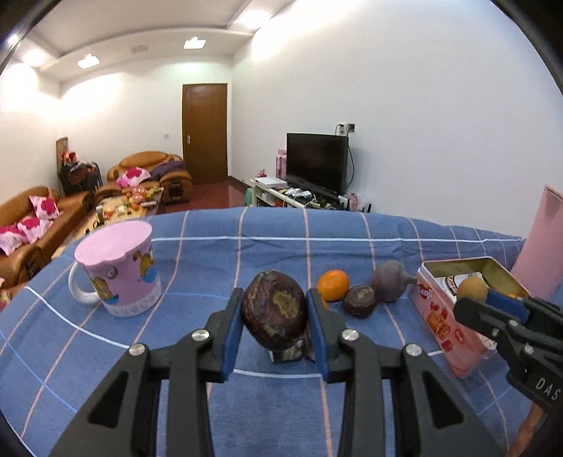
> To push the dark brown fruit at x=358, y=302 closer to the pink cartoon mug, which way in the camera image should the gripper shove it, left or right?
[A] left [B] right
[A] left
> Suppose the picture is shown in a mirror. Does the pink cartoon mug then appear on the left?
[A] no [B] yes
[A] no
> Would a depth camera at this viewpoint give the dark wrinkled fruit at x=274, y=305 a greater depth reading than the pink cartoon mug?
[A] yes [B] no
[B] no
